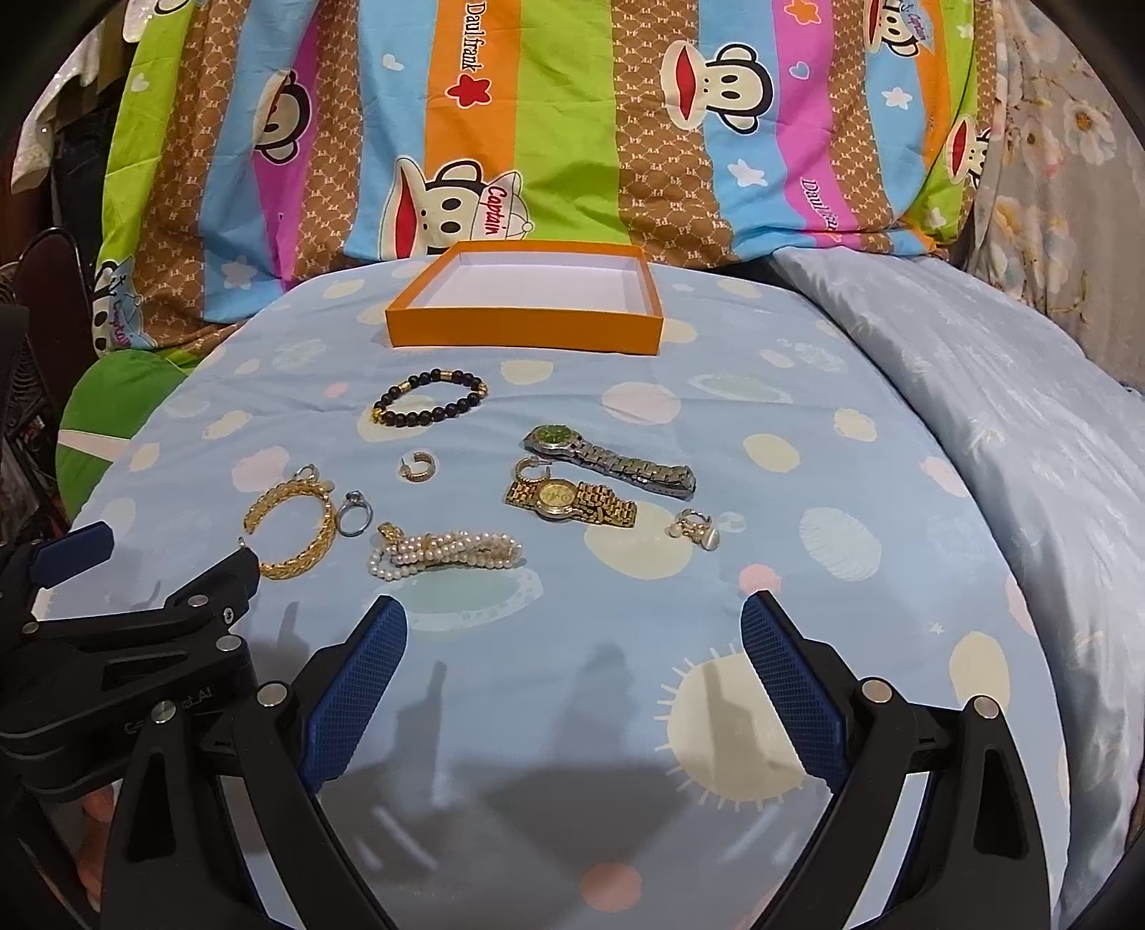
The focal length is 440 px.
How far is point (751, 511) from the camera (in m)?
0.210
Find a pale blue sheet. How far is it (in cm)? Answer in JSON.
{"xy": [822, 400], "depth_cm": 28.7}
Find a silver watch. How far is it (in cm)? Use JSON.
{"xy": [609, 456], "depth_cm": 23.0}
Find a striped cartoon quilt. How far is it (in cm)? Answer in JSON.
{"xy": [572, 129], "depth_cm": 49.0}
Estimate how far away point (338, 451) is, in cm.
23.4
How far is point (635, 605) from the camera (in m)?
0.173
